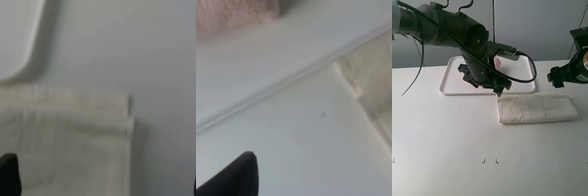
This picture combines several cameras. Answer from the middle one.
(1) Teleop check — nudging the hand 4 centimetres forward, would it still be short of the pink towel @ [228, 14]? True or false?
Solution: true
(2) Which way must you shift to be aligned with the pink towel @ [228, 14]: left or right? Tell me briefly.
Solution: Relative to my fingers, the pink towel @ [228, 14] is on my left.
